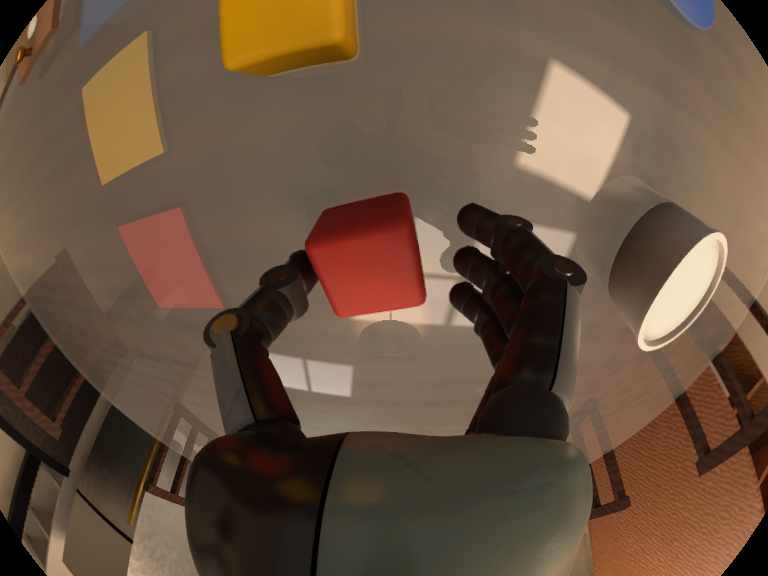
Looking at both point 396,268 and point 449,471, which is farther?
point 396,268

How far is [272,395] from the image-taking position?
68 mm

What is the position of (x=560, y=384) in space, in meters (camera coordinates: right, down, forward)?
(0.033, 0.018, 0.041)

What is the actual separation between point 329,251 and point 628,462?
244.1 centimetres

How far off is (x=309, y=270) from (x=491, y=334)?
9.0 centimetres

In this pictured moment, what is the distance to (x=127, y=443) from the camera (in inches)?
37.71

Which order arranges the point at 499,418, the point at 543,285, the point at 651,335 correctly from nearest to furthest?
the point at 499,418
the point at 543,285
the point at 651,335

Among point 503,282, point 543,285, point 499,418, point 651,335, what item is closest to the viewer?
point 499,418

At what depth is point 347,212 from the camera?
121mm

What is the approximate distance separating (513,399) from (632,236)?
0.179 metres

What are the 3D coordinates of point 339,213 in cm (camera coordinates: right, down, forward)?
(-2.1, -3.6, 12.3)

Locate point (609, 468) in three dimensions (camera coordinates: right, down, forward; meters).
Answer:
(0.883, 0.707, 0.603)

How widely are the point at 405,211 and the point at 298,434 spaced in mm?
91

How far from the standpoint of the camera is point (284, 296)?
0.349 feet

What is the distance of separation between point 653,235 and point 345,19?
203 mm

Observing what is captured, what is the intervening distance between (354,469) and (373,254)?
89 millimetres

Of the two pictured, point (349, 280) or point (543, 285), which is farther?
point (349, 280)

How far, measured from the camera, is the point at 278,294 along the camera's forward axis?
4.12 inches

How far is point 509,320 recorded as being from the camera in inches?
3.66

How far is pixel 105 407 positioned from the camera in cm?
122.8

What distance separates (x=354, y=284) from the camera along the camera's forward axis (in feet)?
0.393

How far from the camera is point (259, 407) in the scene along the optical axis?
0.062 metres

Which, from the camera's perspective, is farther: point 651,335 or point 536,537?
point 651,335
